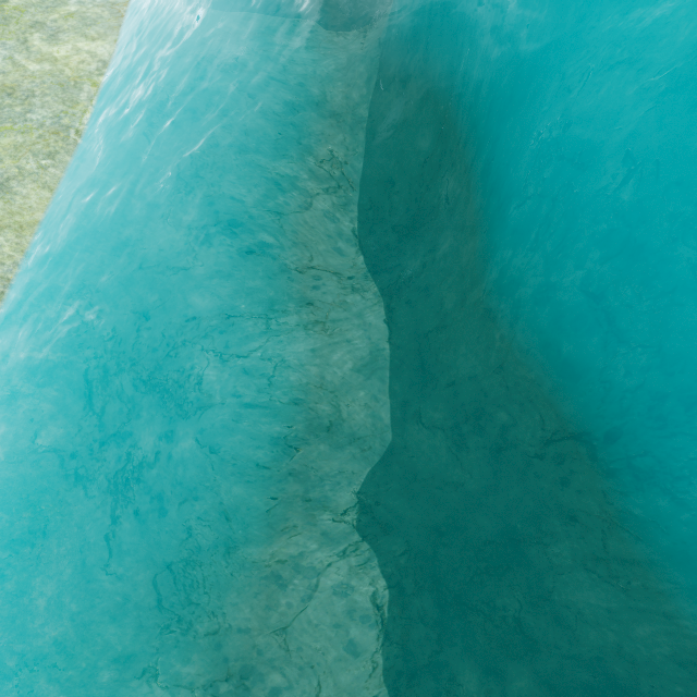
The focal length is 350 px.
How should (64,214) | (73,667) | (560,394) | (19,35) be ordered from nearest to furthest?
(560,394) → (73,667) → (64,214) → (19,35)

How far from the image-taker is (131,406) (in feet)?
27.9

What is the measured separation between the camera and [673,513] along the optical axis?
4375 millimetres

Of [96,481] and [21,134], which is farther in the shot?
[21,134]

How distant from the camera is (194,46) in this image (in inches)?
456

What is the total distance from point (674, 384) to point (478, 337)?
159 inches

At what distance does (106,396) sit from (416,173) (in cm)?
1102

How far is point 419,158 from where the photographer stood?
11.0 m

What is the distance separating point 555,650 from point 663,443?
271 inches

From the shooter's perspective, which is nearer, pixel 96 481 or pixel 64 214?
pixel 96 481

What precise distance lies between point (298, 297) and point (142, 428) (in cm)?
512

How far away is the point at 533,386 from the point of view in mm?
6625

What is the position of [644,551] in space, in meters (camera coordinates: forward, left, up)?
(5.02, -4.26, -2.93)

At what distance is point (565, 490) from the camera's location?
6758 mm

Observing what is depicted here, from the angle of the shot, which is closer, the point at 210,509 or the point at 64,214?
the point at 210,509

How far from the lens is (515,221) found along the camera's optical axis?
6.14 metres

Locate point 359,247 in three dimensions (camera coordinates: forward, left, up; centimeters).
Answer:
(1188, -39, 343)

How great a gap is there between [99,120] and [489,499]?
604 inches

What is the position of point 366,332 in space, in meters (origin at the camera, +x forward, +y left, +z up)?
(9.93, -0.51, 0.45)

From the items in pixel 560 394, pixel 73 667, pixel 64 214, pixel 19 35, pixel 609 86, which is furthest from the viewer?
pixel 19 35

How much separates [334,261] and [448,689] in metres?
11.8

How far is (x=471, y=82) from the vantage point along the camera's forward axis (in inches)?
319

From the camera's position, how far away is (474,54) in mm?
7820
